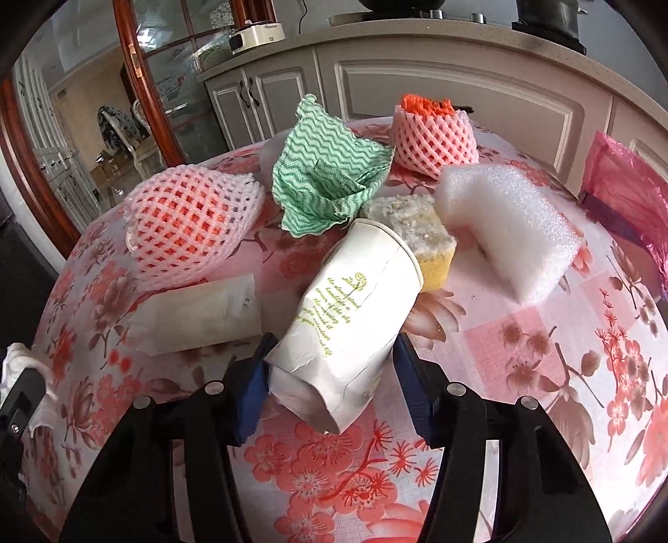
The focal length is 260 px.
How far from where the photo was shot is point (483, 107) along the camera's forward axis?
397mm

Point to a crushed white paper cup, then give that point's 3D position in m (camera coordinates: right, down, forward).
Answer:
(347, 326), at (0.004, 0.020, 0.100)

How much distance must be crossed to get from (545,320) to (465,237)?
0.280 ft

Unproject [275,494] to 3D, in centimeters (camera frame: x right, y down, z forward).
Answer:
(-3.0, 10.7, 9.0)

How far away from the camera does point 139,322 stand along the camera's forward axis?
0.441 feet

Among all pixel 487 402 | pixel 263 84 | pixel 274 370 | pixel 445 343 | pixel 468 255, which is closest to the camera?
pixel 487 402

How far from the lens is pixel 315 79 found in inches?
23.83

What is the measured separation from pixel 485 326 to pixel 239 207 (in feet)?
0.578

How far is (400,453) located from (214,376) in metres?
0.112

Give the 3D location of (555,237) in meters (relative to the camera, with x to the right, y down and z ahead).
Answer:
(0.119, -0.021, 0.101)

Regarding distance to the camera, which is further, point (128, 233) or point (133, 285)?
point (133, 285)

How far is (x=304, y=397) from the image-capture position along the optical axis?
9.1 cm

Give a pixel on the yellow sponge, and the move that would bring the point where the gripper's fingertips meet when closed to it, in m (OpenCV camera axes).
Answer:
[426, 242], offset (0.049, -0.055, 0.006)

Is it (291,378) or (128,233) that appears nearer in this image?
(291,378)

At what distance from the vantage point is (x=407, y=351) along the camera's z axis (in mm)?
103

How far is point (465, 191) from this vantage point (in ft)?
0.482

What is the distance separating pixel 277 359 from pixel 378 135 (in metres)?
0.329

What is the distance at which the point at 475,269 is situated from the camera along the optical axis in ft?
0.511

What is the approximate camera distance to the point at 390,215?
0.151 m
